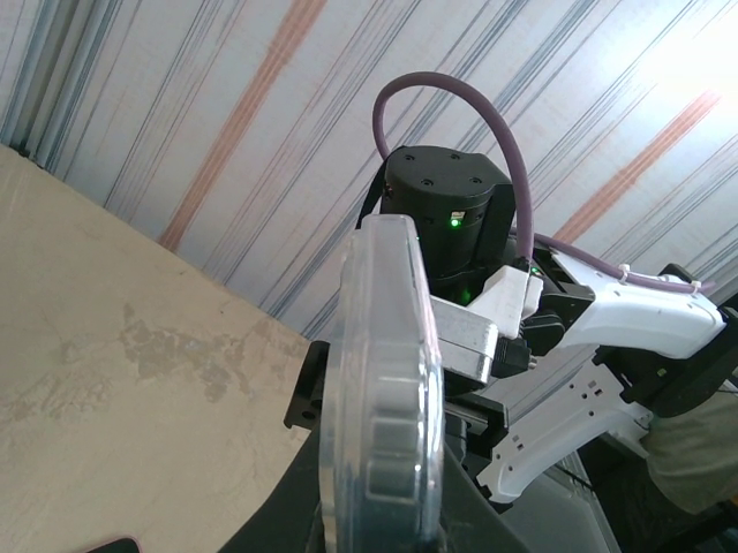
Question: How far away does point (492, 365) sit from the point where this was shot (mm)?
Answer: 164 millimetres.

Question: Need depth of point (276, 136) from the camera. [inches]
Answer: 27.3 inches.

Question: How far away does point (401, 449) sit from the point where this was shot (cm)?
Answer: 6.1 centimetres.

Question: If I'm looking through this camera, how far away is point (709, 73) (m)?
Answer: 0.622 metres.

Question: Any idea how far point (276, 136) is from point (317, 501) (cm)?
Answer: 68.8 centimetres.

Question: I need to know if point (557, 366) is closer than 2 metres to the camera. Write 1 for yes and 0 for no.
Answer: 1

